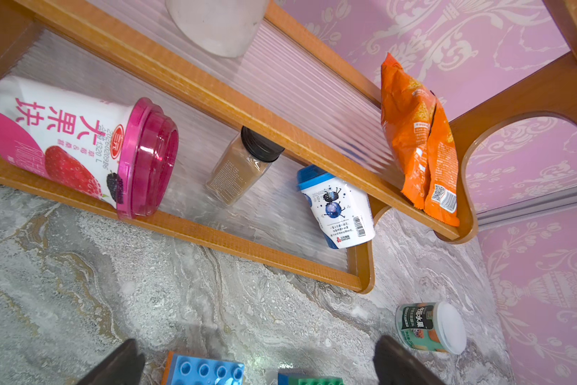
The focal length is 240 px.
Q1. Work out where to send the fingers, relative to themselves, to reach the pink-lidded cup located at 102,147.
A1. That's 0.114m to the left, 0.048m up and 0.114m forward.

Q2. Question for the scene: gripper goes 0.03m ahead in its facing direction — is the blue block located at 203,383 still beyond it? (Y/N)
A2. Y

Q3. Figure out whether the blue block located at 203,383 lies left or right of the hand.
A3. Left, I think.

